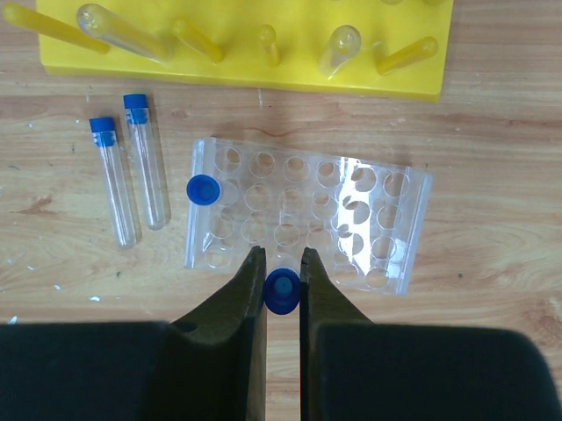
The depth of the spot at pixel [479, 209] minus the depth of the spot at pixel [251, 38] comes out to 3.2 cm.
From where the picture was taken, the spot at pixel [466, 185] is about 23.9 cm away.
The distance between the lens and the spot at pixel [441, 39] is 20.6 cm.
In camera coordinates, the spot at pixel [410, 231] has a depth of 24.6 cm.
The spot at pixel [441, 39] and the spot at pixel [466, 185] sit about 9.2 cm from each other.
